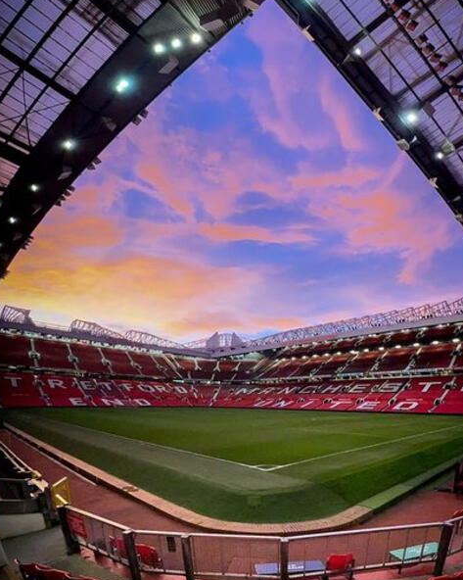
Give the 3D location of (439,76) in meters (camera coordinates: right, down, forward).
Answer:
(7.75, -7.88, 12.04)

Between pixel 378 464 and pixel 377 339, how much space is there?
45026 mm

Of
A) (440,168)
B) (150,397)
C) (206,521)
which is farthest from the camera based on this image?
(150,397)

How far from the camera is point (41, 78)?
1127cm

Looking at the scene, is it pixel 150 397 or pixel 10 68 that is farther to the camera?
pixel 150 397

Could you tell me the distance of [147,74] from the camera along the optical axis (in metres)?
10.7

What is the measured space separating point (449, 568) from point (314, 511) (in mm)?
4204

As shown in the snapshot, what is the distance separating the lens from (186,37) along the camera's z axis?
9.47 m

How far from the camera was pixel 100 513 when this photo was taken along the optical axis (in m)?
11.3

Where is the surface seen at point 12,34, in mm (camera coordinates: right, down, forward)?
(-6195, -7249, 10351)

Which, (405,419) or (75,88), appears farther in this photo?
(405,419)

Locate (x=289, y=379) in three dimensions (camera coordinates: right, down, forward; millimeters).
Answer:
(10702, 16437, 59059)

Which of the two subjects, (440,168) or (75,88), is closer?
(75,88)

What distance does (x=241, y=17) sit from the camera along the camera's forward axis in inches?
369

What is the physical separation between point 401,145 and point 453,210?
5.17 meters

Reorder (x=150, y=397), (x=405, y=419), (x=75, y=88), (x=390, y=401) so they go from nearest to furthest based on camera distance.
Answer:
(x=75, y=88) → (x=405, y=419) → (x=390, y=401) → (x=150, y=397)

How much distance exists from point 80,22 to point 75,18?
131 millimetres

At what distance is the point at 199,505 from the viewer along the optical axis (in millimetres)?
11285

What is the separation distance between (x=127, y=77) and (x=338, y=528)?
14.9 m

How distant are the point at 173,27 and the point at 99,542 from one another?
44.1 ft

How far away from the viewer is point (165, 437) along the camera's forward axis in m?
25.0

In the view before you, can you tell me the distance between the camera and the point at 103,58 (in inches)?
425

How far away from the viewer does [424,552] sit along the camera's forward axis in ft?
23.4
